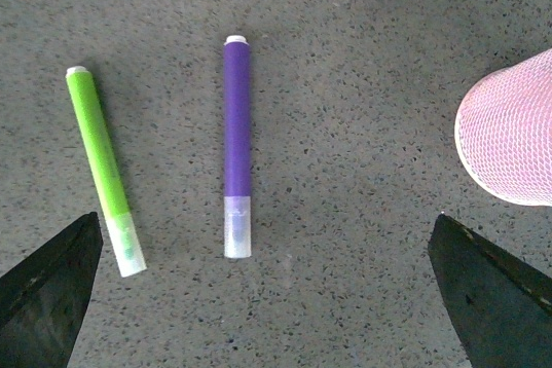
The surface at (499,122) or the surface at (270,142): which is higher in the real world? Of the surface at (499,122) and the surface at (270,142), the surface at (499,122) is higher.
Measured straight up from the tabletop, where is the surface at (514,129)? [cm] Relative to the tabletop, the height of the surface at (514,129) is 5.3 centimeters.
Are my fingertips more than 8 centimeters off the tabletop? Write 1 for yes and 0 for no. 1
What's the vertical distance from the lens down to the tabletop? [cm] The camera is 25.0 centimeters above the tabletop.
